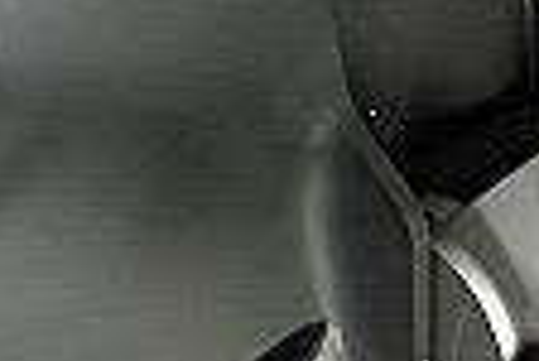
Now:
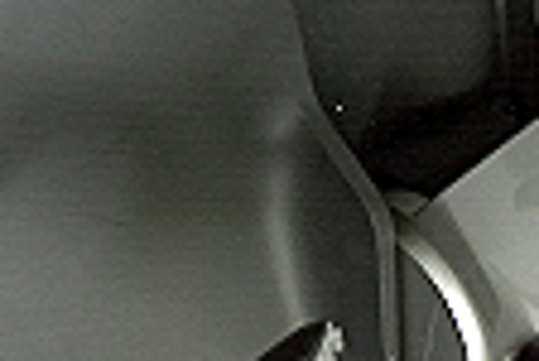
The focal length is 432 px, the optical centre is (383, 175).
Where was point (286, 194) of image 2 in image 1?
[323, 200]
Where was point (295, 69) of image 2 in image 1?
[333, 78]
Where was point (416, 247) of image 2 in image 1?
[450, 252]
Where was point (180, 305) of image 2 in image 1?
[222, 307]
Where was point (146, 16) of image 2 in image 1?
[196, 29]
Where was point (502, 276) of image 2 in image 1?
[537, 282]
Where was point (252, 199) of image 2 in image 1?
[291, 204]
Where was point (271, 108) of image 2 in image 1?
[310, 115]
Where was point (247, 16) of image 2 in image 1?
[289, 27]
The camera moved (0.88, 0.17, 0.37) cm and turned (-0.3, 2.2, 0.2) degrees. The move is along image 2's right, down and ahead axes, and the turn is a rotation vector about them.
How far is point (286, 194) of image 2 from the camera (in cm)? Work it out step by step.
Same point in image 1: (323, 200)
Lens distortion: small
Corrected for the turn = (323, 200) rotated by (0.3, -2.2, -0.2) degrees = (306, 198)
Disparity in x = 306 - 286 = 20 px
Pixels from centre = 306 - 383 = -77 px
Depth = (focal length · move right - pixels from centre · move ahead) / disparity = (432 · 0.88 - (-77) · 0.37) / 20 = (380.16 - (-28.49)) / 20 = 408.65 / 20 = 20.4 cm
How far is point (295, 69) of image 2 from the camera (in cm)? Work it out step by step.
Same point in image 1: (333, 78)
Lens distortion: small
Corrected for the turn = (333, 78) rotated by (0.3, -2.2, -0.2) degrees = (316, 75)
Disparity in x = 316 - 295 = 21 px
Pixels from centre = 316 - 383 = -67 px
Depth = (focal length · move right - pixels from centre · move ahead) / disparity = (432 · 0.88 - (-67) · 0.37) / 21 = (380.16 - (-24.79)) / 21 = 404.95 / 21 = 19.3 cm
